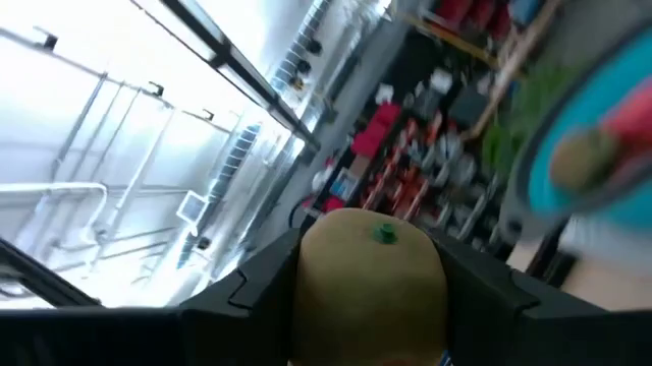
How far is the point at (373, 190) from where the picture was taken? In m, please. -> About 2.233 m from the camera.
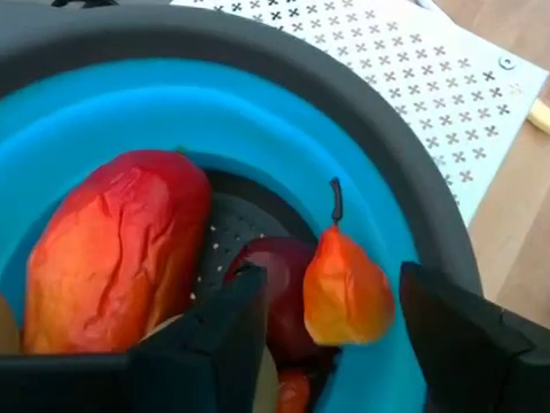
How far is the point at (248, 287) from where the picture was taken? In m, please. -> About 0.088 m from the camera.
